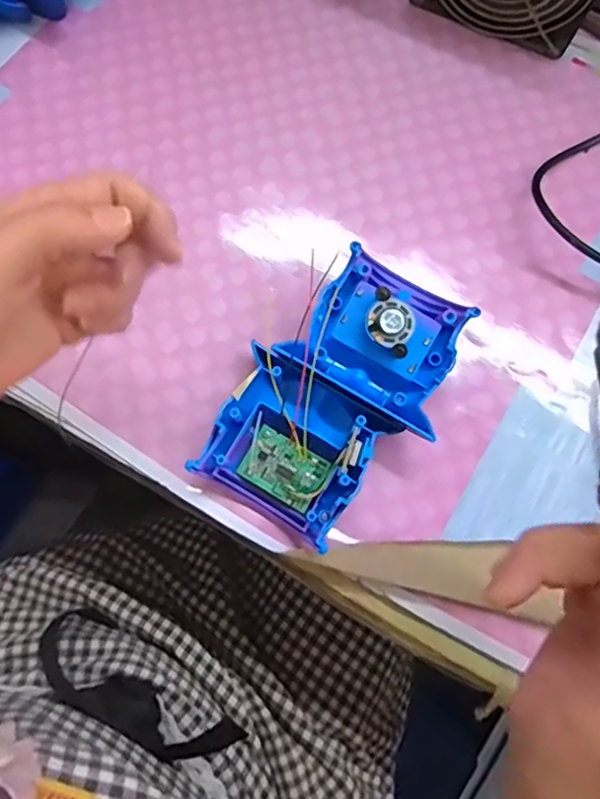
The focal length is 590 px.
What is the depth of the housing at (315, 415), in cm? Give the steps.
Endpoints: (409, 282), (266, 514)
Physical size ≈ 15.2 cm
Apparent size = sqrt((409 - 266)^2 + (514 - 282)^2) = 273 px
Distance = focal length * physical size / apparent size = 590 * 15.2 / 273 = 32.8 cm
